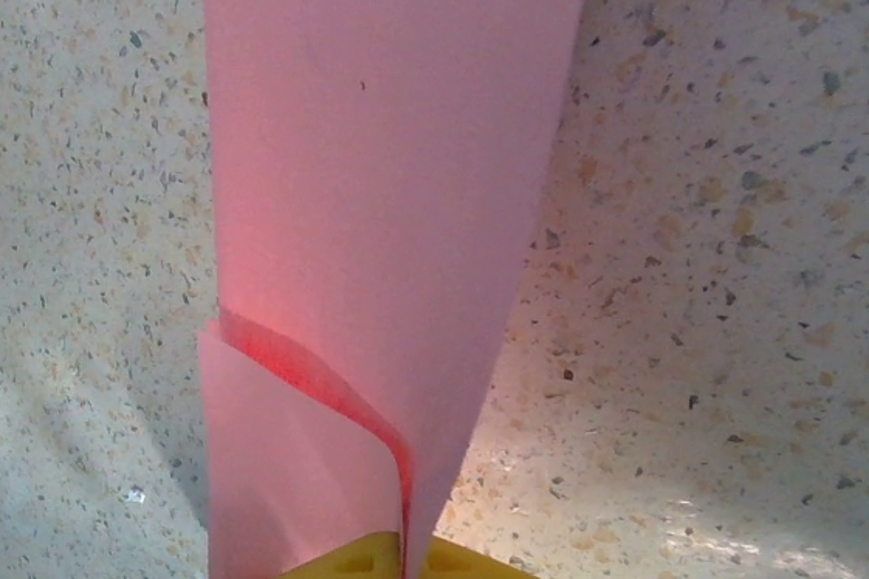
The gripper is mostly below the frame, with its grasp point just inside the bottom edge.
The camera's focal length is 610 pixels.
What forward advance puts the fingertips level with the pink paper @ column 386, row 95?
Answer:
1.9 inches
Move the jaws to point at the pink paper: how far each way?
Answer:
0.1 inches left and 2.5 inches up
